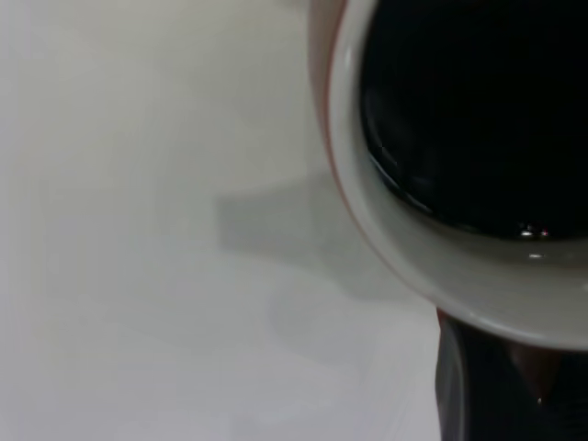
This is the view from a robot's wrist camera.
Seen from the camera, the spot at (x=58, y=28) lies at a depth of 18.0 cm.
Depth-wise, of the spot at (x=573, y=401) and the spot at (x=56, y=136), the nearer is the spot at (x=573, y=401).
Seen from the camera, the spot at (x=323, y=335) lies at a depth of 22.3 cm.
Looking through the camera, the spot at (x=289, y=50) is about 17.6 cm away.
